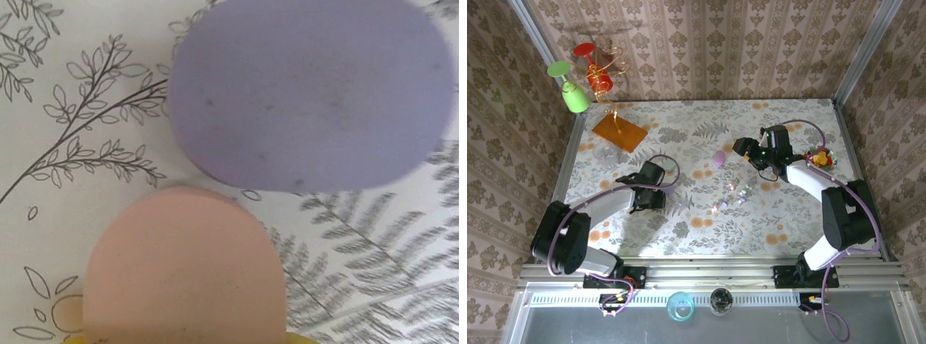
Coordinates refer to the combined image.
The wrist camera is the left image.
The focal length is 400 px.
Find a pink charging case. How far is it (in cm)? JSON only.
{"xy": [185, 305], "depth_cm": 7.7}
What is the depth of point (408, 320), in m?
0.113
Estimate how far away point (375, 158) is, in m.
0.082
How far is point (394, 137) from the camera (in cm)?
8.1
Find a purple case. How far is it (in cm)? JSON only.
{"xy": [310, 86], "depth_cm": 7.8}
